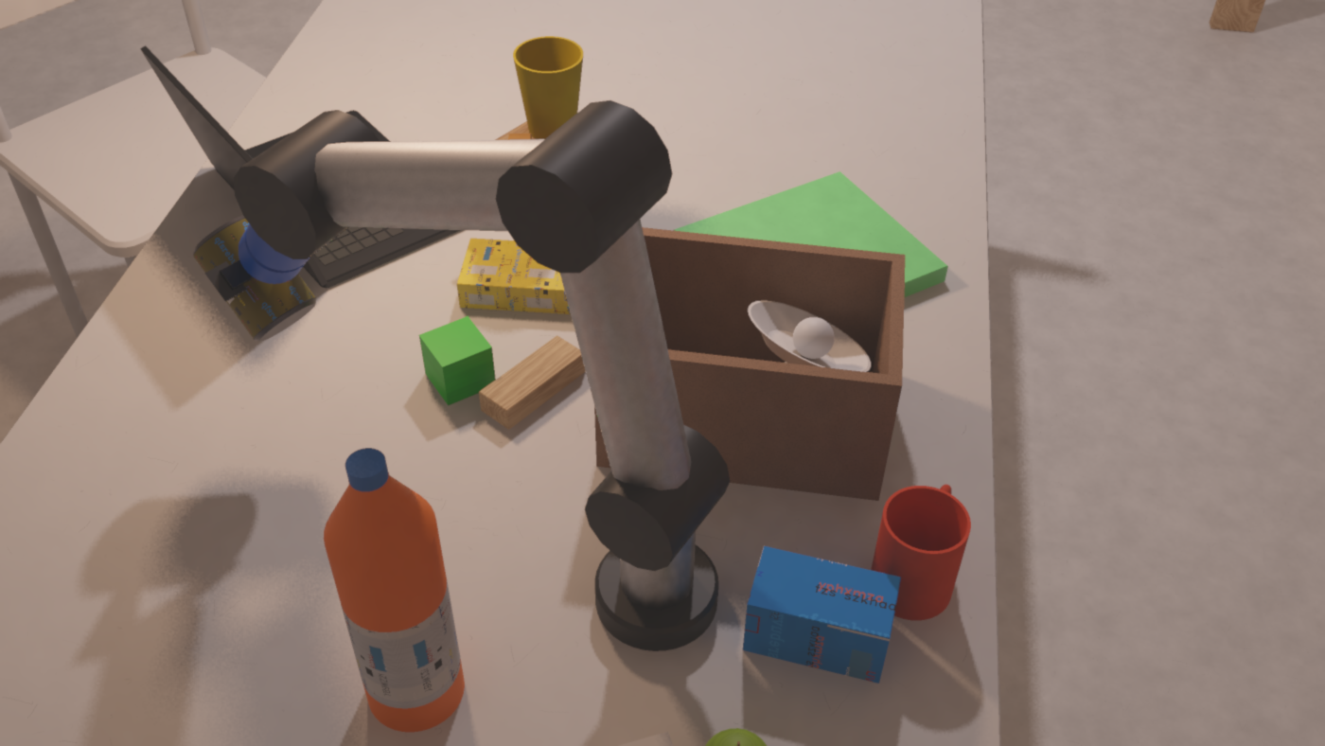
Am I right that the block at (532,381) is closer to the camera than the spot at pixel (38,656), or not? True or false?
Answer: False.
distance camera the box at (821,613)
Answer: ~1.15 m.
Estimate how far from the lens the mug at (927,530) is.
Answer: ~1.25 m.
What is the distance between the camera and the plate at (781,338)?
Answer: ~1.35 m.
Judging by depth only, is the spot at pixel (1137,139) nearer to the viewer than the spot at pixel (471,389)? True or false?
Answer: False.
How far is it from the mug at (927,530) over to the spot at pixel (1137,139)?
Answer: ~2.02 m.
